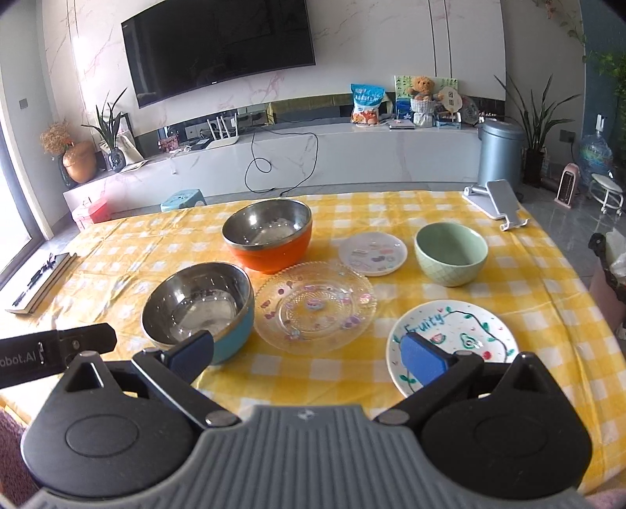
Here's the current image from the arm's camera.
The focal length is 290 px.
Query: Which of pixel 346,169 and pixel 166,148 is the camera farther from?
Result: pixel 166,148
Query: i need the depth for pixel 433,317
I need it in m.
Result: 0.31
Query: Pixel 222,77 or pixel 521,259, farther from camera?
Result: pixel 222,77
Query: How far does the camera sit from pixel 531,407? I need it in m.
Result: 0.05
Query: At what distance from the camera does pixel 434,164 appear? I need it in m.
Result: 1.46
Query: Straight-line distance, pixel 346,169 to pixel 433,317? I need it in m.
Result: 1.38
